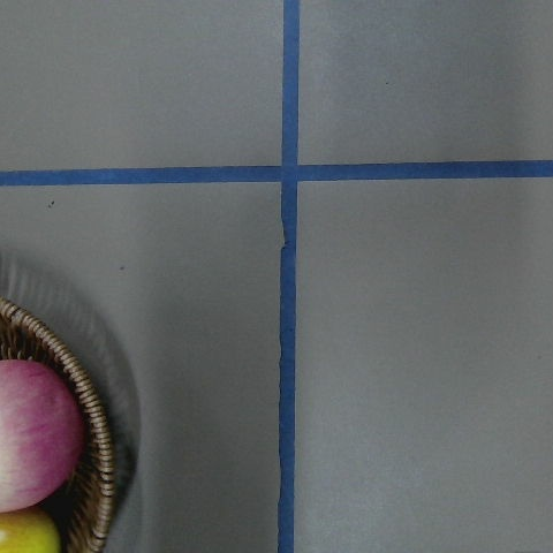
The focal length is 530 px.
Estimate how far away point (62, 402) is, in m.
0.295
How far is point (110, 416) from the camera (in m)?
0.345
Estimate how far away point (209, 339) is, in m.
0.339
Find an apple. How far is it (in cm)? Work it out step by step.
Location: (2, 423)
Endpoints: (4, 361), (4, 510)
Apparent size = 510 - 361 = 149 px
Physical size: about 7.8 cm
Distance from the camera = focal length * physical size / apparent size = 530 * 7.8 / 149 = 27.7 cm
